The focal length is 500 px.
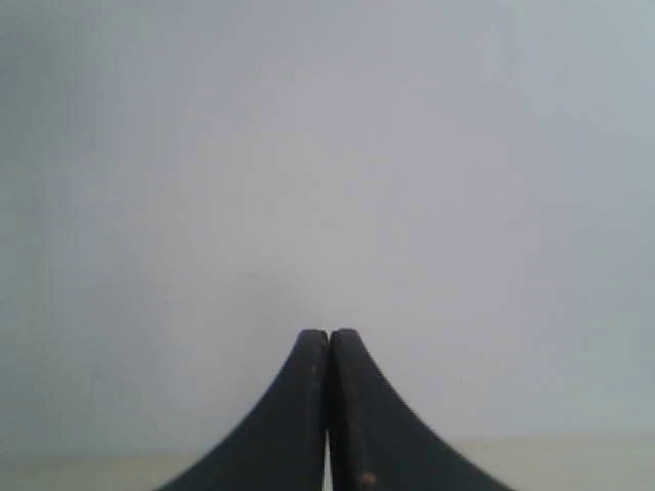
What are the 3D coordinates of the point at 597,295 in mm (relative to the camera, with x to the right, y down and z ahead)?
(347, 90, 652)

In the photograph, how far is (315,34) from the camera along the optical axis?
687 mm

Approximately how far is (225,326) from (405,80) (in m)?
0.423

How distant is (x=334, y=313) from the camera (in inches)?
27.55

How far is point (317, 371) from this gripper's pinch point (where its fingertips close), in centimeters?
2.4

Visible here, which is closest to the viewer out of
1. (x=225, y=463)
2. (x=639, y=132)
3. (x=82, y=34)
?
(x=225, y=463)

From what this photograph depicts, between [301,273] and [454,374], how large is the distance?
0.250 m

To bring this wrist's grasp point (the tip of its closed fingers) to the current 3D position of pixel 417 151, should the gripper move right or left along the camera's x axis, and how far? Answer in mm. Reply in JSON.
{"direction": "right", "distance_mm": 121}

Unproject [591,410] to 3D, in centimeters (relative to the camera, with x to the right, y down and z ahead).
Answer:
(34.8, 24.4, 67.0)

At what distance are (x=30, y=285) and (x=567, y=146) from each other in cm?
79.0

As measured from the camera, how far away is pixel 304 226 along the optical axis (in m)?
0.703

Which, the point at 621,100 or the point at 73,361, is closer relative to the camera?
the point at 621,100

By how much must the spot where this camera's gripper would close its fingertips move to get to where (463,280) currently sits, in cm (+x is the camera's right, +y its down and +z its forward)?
(18.3, 4.2, 55.1)

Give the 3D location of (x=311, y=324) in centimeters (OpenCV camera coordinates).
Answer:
(-2.0, 13.9, 70.5)

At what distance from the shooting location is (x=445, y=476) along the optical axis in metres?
0.063

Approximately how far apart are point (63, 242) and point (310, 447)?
791mm

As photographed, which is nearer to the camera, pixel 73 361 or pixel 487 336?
pixel 487 336

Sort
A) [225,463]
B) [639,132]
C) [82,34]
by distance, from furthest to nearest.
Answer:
[82,34], [639,132], [225,463]

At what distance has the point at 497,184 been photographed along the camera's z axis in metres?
0.655

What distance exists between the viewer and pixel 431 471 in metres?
0.065

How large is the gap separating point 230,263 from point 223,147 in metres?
0.165

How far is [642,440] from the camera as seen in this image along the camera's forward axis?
2.171 ft

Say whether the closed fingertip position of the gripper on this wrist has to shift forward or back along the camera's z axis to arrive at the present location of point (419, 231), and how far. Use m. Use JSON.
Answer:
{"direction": "forward", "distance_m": 0.554}

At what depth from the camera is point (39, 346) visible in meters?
0.779

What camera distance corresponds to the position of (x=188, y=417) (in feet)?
2.460

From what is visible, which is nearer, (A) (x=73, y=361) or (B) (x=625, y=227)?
(B) (x=625, y=227)
